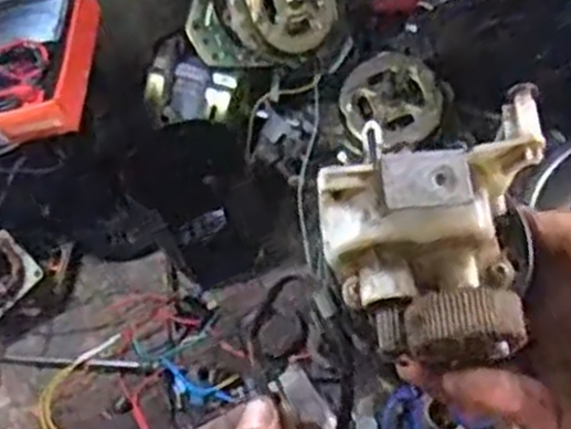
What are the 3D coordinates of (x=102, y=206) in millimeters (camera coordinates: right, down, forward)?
(-188, -8, 932)

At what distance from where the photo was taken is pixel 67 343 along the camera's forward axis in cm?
87.8

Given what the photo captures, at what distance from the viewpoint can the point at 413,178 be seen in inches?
10.77

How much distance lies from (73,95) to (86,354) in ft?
0.834

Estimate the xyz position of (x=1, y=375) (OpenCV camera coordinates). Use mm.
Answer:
(-269, 154, 862)

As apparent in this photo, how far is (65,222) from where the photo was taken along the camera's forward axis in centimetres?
91.9

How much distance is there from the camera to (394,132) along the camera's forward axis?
0.932 metres

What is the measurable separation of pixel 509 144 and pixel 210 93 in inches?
26.49

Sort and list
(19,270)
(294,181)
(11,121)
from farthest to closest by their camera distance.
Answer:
1. (294,181)
2. (19,270)
3. (11,121)

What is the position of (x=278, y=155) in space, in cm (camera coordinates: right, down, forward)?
(-0.6, -6.3, 95.6)

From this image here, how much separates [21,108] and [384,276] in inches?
21.98

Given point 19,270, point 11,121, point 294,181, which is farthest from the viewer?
point 294,181

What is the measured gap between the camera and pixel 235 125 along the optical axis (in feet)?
3.116

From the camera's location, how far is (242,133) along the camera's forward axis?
3.144 ft

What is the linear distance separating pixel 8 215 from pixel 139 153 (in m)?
0.145

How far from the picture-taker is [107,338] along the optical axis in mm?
879

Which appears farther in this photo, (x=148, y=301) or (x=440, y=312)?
(x=148, y=301)

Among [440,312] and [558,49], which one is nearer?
[440,312]

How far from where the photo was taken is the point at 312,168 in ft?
3.102

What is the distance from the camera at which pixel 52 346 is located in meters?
0.876

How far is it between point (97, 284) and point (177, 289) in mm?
80

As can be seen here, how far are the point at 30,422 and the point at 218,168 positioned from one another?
0.318 meters

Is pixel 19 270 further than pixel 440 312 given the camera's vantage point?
Yes
